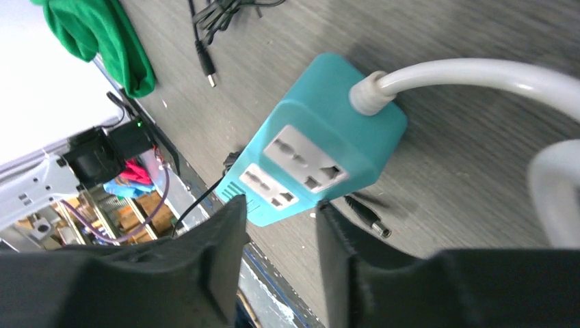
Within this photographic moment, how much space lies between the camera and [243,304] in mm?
727

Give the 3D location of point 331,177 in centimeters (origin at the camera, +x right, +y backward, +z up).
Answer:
(1.9, -12.3, -0.4)

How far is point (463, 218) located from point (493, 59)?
72 mm

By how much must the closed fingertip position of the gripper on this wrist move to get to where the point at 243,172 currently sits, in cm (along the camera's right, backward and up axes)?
(-2.1, -1.5, 1.5)

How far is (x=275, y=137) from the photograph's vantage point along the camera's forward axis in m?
0.12

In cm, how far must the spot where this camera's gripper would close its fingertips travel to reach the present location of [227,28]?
10.9

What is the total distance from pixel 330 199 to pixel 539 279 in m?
0.10

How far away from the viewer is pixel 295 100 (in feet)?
0.35

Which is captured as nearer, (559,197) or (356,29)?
(559,197)

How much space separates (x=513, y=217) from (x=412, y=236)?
54mm

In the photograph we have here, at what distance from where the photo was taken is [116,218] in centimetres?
386.3

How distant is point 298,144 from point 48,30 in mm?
742

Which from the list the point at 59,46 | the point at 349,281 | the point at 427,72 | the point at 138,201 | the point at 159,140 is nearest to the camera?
the point at 349,281

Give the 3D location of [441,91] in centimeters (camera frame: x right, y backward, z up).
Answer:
(5.6, -10.5, 2.7)

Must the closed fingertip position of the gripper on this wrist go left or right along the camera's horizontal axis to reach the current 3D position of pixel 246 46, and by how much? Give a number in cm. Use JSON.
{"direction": "left", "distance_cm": 2.2}

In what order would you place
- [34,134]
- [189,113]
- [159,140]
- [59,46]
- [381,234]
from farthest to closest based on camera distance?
1. [34,134]
2. [59,46]
3. [159,140]
4. [189,113]
5. [381,234]

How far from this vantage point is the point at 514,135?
0.309 ft

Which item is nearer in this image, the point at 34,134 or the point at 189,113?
the point at 189,113

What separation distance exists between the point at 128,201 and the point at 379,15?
439.7 cm

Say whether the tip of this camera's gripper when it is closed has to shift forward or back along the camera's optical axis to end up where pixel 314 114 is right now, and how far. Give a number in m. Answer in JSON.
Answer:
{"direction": "back", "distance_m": 0.043}

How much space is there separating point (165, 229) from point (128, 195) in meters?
3.19

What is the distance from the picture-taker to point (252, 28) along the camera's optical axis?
17.0 cm

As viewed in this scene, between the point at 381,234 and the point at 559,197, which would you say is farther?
the point at 381,234

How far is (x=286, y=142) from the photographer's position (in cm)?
12.3

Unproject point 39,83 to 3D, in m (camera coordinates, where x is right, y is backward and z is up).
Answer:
(-0.553, -0.654, 0.190)

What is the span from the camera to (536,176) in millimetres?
87

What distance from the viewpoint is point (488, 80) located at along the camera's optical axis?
8.0 centimetres
